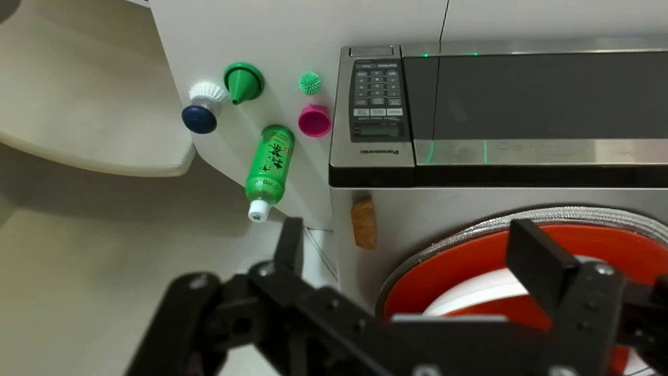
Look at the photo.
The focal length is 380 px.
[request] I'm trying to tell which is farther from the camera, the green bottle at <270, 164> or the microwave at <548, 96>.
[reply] the green bottle
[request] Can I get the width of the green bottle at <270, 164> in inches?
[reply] approximately 2.5 inches
